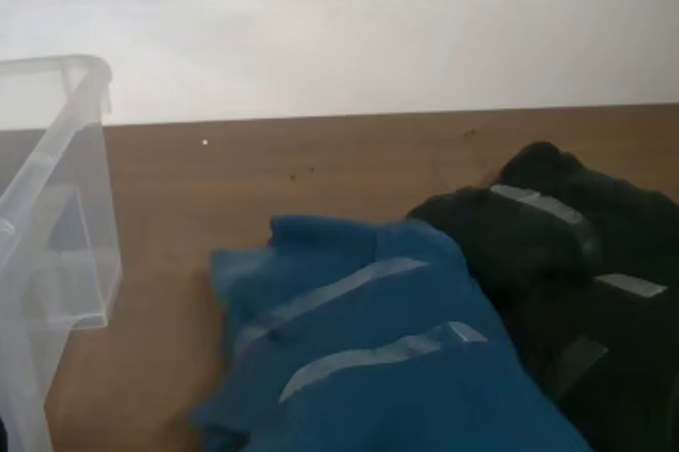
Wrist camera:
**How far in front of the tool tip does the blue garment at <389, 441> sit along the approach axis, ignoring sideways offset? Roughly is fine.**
About 8 cm, forward only.

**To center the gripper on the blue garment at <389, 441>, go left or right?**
right

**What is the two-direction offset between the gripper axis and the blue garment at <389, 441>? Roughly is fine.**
The gripper should go 2 cm to the right and 8 cm down.

